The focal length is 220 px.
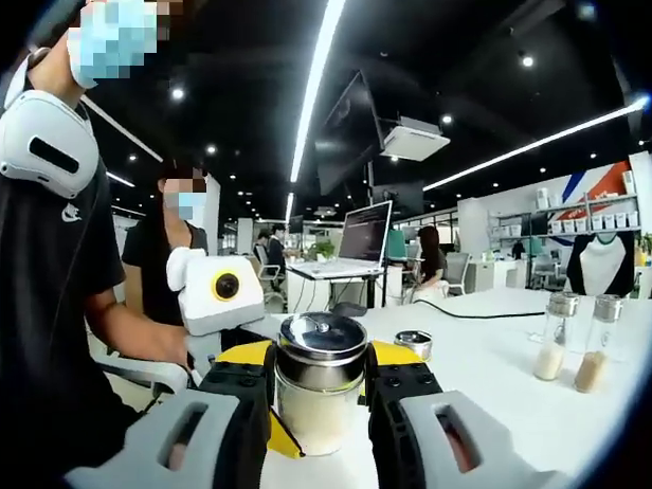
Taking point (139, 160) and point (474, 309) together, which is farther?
point (139, 160)

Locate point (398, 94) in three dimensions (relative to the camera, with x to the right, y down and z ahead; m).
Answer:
(0.964, -1.959, 2.342)

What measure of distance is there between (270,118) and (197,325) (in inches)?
139.27

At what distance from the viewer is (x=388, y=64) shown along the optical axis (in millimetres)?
1822

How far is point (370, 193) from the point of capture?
3.075 feet

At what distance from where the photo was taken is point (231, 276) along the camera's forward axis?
169 millimetres

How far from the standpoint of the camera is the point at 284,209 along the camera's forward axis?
615.7cm

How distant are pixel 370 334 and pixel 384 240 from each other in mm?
371

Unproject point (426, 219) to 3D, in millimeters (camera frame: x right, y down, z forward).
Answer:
(2779, -687, 5756)

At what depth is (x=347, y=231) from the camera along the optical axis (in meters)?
1.026

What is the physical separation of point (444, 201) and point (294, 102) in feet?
14.911

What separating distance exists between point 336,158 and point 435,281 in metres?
1.709

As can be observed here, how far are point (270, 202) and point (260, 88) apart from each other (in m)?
4.067

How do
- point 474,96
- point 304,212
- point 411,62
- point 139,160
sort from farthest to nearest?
point 304,212 > point 139,160 > point 474,96 > point 411,62

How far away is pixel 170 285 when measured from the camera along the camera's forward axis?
159 millimetres

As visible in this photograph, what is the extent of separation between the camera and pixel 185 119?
2.621 meters

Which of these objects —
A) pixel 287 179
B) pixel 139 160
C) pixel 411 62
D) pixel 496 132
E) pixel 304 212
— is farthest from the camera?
pixel 304 212

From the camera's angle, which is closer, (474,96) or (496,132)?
(474,96)

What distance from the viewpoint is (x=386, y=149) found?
3.205 m

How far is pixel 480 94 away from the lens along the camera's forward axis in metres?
1.913

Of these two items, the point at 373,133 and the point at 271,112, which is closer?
the point at 373,133

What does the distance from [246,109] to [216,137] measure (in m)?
1.022

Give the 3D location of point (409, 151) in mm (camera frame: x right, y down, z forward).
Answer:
(1334, -1476, 3187)
